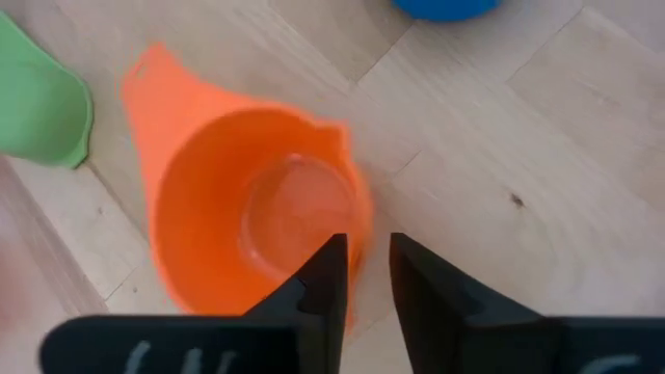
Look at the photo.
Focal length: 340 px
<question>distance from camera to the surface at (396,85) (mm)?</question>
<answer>159 millimetres</answer>
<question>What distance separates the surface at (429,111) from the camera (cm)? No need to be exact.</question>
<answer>15 centimetres</answer>
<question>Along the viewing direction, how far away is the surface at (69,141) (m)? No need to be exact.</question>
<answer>0.19 metres</answer>
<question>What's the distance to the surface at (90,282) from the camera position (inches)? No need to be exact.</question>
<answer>8 inches</answer>
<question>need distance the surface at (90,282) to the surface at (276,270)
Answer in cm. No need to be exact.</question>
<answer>12 centimetres</answer>
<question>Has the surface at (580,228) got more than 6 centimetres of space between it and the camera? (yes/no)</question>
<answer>Yes</answer>
